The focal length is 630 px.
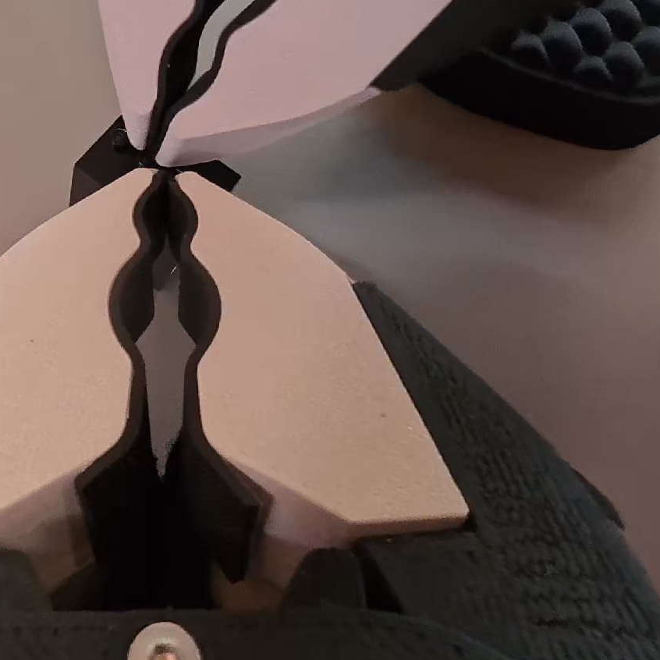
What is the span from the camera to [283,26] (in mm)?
98

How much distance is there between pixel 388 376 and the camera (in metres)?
0.09

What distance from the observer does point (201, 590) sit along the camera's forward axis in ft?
0.51

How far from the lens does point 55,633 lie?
0.169 feet

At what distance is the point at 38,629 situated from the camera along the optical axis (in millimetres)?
51

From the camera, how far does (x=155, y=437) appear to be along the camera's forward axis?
0.522 ft
